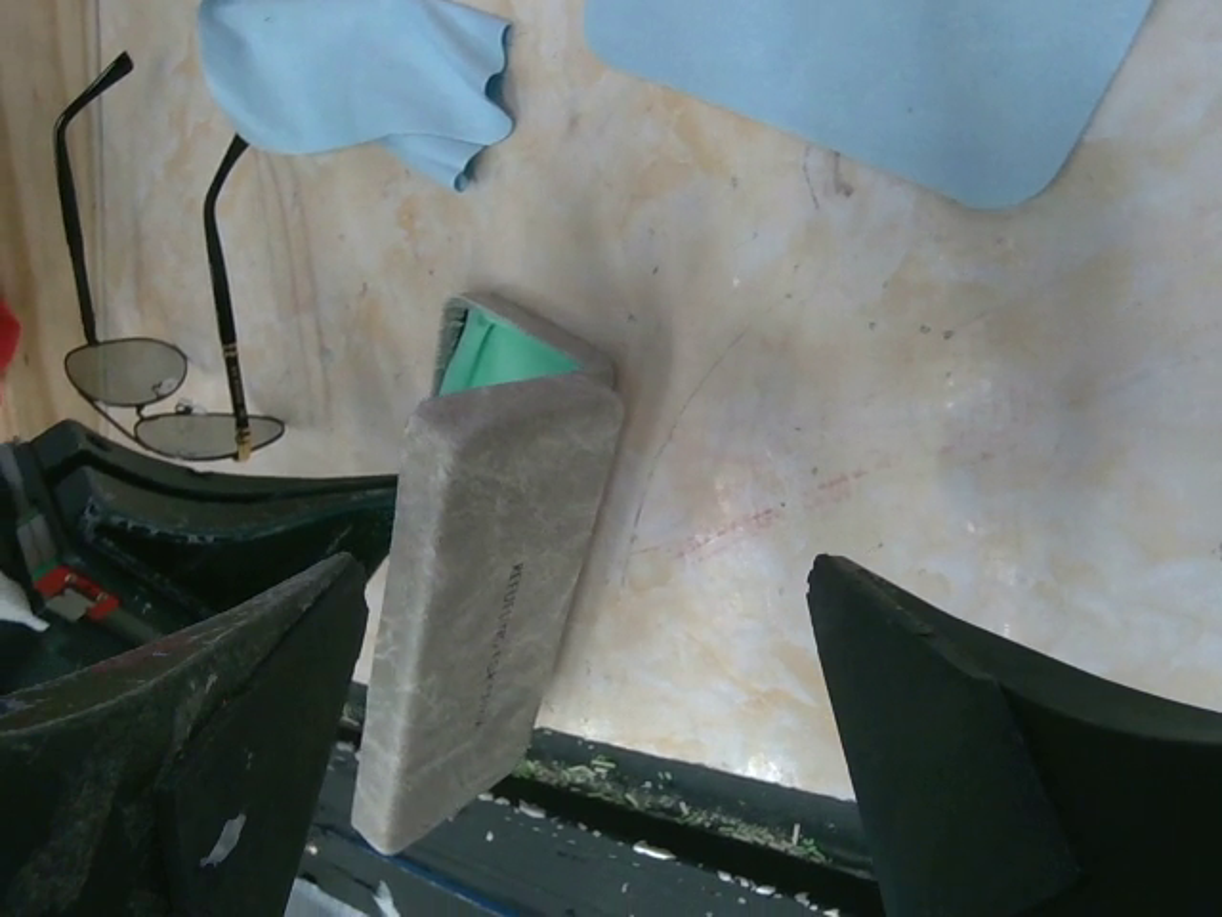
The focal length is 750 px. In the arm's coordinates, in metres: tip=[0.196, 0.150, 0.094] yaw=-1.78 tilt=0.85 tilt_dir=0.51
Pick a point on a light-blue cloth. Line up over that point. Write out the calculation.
Light-blue cloth: at (308, 75)
Where the gripper would land: (773, 471)
Error right in the picture ~ -0.182 m
Error up in the picture ~ 0.123 m
Picture right, in the arm's axes = (cos(yaw), sin(yaw)) = (cos(-1.78), sin(-1.78)) = (-0.208, -0.978)
Picture up, in the arm's axes = (-sin(yaw), cos(yaw)) = (0.978, -0.208)
Move = error right * picture right + error up * picture up = -0.182 * (-0.208, -0.978) + 0.123 * (0.978, -0.208) = (0.158, 0.152) m
Target = tip + move = (0.196, 0.150) + (0.158, 0.152) = (0.354, 0.302) m
Length of the move = sqrt(0.158**2 + 0.152**2) = 0.219 m
Lined up before moving (within 0.02 m)? 0.219 >= 0.02, so no
